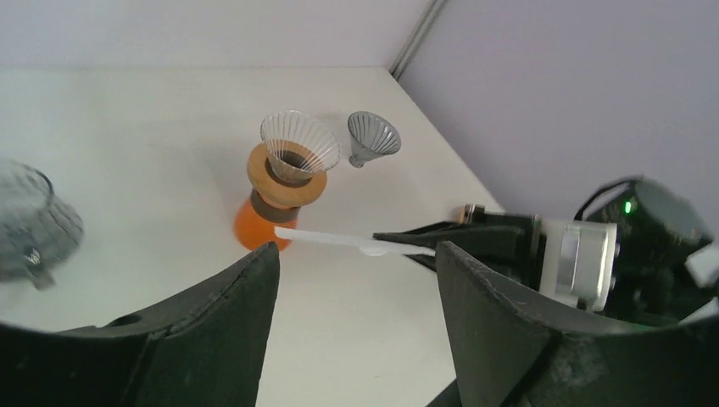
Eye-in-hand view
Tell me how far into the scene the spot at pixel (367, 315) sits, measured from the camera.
~54 cm.
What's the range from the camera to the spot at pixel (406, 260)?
~64 cm.
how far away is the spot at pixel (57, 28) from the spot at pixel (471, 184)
~80 cm.
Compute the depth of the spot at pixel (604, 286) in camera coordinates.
~21 cm.
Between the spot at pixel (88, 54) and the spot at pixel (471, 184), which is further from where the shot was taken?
The spot at pixel (471, 184).
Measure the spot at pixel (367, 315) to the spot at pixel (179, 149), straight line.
~39 cm.
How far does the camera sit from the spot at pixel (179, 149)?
~57 cm.
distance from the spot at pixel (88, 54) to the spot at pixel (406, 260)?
~61 cm.
